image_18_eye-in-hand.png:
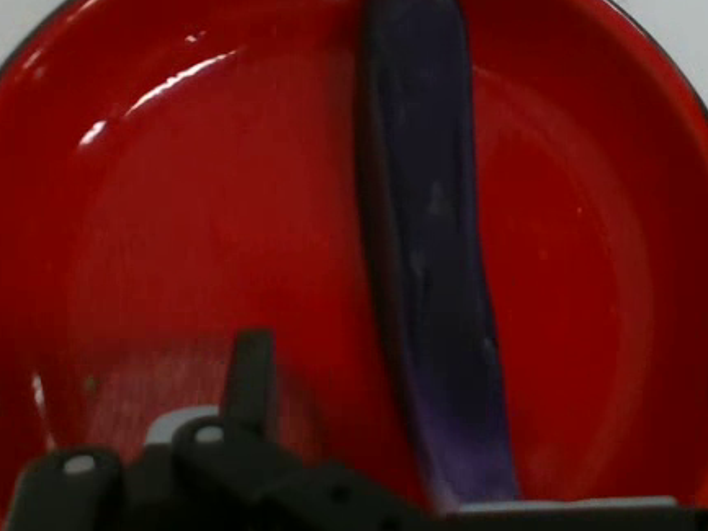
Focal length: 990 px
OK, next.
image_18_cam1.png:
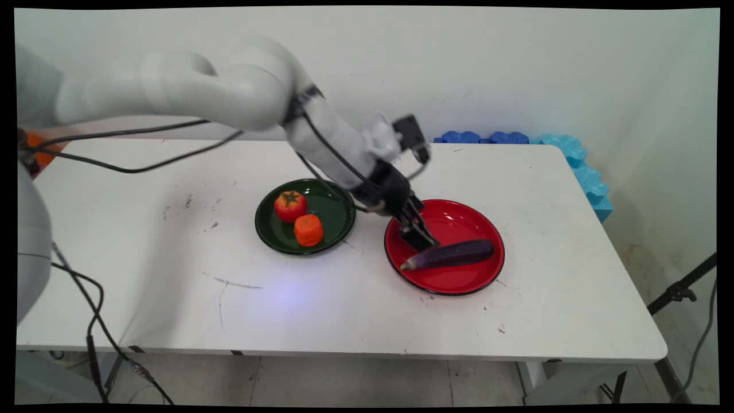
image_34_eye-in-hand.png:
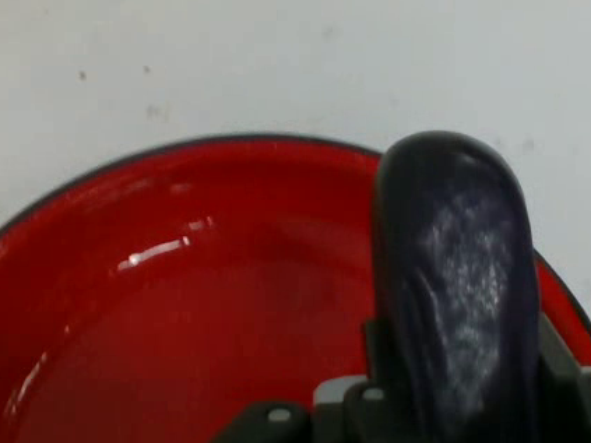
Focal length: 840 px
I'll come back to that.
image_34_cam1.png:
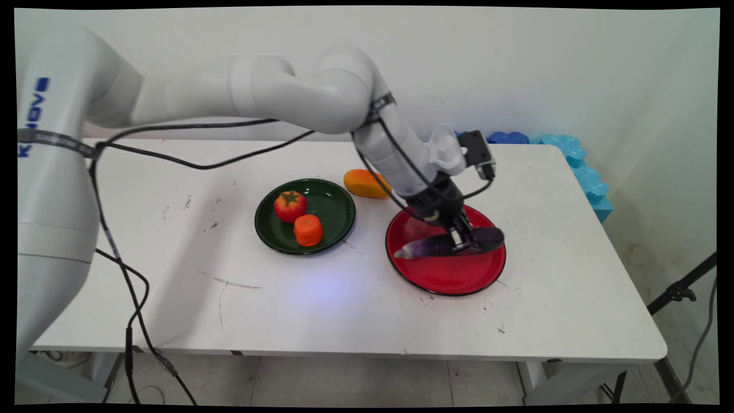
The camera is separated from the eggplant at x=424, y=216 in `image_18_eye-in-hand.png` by 11 inches.
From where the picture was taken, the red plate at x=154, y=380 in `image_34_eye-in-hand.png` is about 12 inches away.
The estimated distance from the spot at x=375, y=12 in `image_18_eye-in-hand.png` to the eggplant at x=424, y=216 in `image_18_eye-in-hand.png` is 3 inches.
